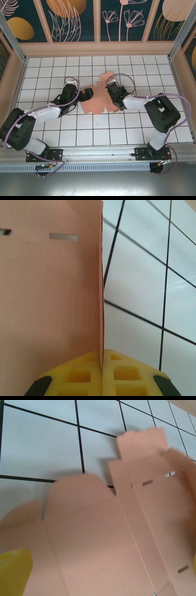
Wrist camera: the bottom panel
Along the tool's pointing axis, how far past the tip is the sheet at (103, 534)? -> 96 millimetres.
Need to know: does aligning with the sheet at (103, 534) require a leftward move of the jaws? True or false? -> True.
